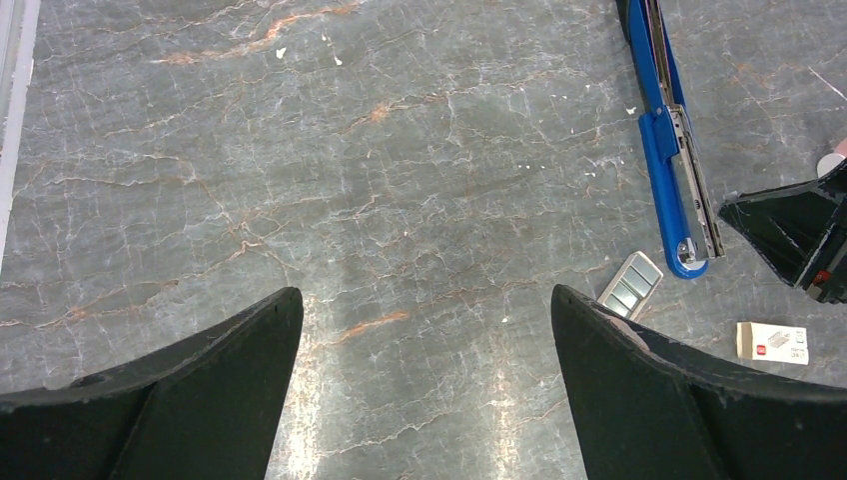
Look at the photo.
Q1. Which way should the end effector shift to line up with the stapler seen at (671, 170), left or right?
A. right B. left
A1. A.

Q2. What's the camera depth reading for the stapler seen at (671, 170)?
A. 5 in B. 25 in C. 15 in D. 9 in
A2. C.

